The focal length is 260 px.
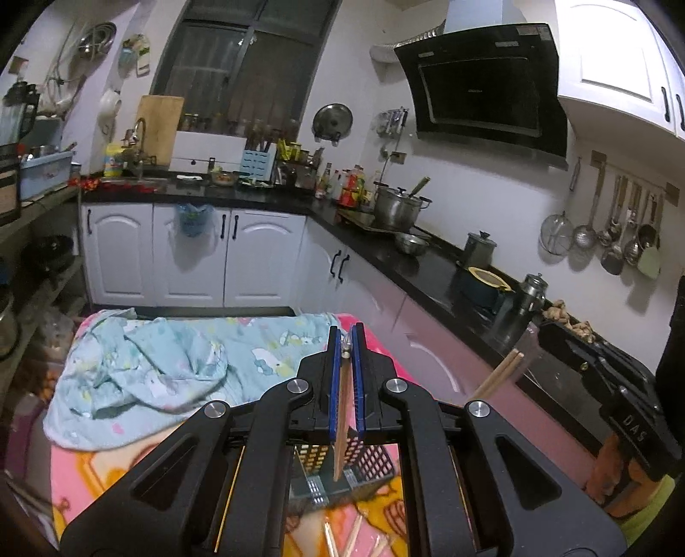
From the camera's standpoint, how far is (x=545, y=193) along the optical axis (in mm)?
817

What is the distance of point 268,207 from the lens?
50.95 inches

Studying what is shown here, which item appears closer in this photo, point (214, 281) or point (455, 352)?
point (455, 352)

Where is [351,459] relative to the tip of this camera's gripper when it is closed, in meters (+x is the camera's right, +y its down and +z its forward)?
(0.014, 0.245, 0.192)

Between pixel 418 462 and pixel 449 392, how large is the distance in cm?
68.4

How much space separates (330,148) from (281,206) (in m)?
0.80

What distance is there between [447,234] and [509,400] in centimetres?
98.0

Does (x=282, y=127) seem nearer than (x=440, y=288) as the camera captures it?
No

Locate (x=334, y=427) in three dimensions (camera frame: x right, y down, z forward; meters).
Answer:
(-0.002, 0.042, 0.063)

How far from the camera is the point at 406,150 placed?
1.55 meters

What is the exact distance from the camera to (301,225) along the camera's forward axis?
141.9 centimetres

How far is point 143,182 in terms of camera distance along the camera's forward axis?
1.08m

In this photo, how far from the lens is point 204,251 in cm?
123.1

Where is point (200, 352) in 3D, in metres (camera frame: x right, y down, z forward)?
(-0.269, 0.151, 0.432)

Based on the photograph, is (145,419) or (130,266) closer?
(145,419)

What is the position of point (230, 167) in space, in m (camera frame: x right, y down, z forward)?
(-0.742, -0.700, 1.554)

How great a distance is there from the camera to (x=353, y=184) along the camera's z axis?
63.27 inches

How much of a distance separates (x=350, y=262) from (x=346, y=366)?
953 millimetres

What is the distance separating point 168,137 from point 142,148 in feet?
0.67

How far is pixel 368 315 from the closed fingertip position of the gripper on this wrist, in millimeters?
821

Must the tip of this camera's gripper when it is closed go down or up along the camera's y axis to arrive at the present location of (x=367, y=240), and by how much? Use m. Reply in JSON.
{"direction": "up", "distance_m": 0.163}

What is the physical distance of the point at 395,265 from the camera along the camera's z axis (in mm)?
838

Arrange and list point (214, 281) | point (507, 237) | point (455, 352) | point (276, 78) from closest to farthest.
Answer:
point (455, 352)
point (507, 237)
point (214, 281)
point (276, 78)

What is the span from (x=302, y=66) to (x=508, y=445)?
7.172 ft

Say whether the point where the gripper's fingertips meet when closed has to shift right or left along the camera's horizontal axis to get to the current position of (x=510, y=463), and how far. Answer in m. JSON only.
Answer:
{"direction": "right", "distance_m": 0.045}

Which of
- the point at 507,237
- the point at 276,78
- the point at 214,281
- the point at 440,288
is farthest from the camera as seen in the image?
the point at 276,78

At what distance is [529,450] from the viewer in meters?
0.04
